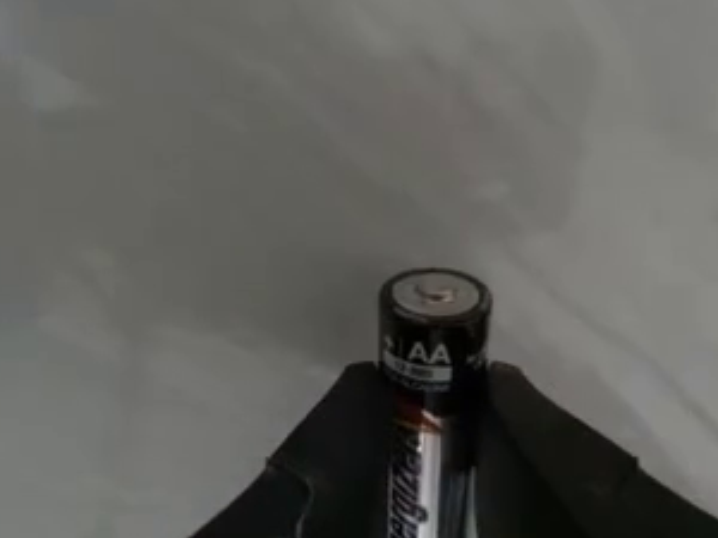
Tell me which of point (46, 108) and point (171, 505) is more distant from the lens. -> point (171, 505)
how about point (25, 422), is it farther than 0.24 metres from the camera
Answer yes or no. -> No.
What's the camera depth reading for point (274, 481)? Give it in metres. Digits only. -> 0.070
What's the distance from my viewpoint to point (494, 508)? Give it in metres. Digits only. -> 0.088
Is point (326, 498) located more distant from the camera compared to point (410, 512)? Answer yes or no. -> No.
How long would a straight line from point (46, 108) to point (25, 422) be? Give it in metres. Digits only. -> 0.044
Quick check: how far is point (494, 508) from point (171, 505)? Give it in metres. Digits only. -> 0.053
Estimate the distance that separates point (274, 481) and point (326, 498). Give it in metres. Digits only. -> 0.006
